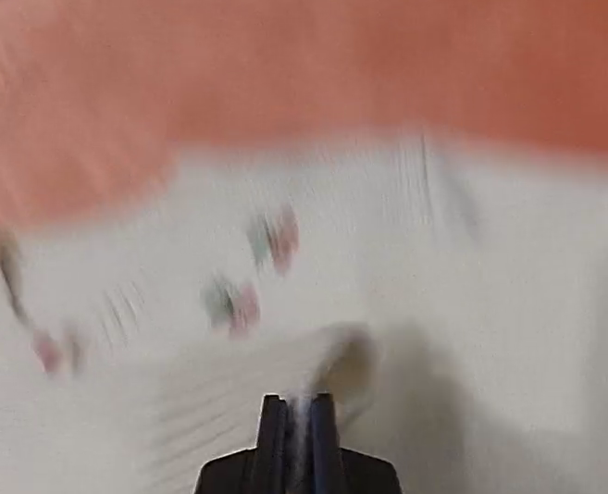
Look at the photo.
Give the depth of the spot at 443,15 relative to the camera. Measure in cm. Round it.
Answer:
33 cm
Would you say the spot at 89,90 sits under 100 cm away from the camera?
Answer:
yep
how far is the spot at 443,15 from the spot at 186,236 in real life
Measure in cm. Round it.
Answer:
20 cm
